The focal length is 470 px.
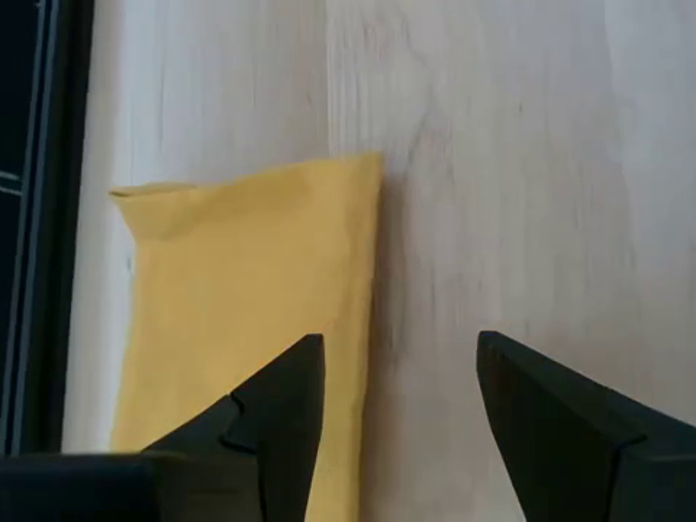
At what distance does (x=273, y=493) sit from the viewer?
66 mm

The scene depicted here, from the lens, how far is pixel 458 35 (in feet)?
0.470

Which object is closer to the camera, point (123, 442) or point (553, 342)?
point (553, 342)

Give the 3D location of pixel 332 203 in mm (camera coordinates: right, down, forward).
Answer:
(-5, -18, 145)

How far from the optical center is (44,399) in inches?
8.71

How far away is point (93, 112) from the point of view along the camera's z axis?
0.784 feet

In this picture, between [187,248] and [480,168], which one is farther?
[187,248]

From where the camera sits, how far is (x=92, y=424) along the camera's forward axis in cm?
20.9

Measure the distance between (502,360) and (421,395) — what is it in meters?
0.049

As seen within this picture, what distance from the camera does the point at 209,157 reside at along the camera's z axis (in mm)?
192

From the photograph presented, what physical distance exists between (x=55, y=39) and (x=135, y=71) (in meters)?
0.058

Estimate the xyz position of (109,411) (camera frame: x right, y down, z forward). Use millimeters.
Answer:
(-104, 66, 204)

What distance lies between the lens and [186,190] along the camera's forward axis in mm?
171

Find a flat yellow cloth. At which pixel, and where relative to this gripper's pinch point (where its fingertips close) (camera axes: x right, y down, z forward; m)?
(241, 328), offset (-0.047, 0.003, 0.050)

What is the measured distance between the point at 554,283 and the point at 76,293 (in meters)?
0.214

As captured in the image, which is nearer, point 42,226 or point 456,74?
point 456,74

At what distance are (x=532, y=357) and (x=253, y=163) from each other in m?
0.128

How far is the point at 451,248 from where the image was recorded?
0.136 m
